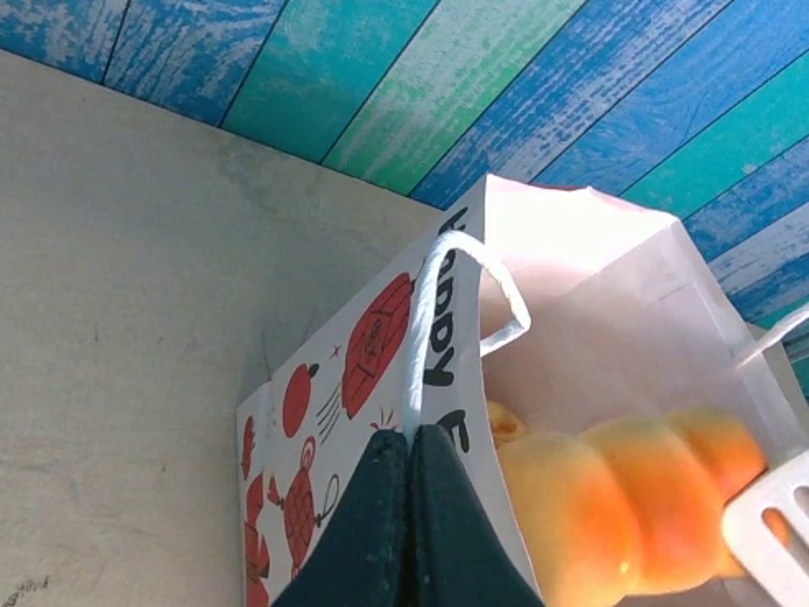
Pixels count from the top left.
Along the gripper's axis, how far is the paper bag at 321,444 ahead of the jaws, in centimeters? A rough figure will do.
13 cm

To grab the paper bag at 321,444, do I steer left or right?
left

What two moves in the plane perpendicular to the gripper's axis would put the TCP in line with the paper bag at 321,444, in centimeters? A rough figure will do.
left by 4 cm / down by 13 cm

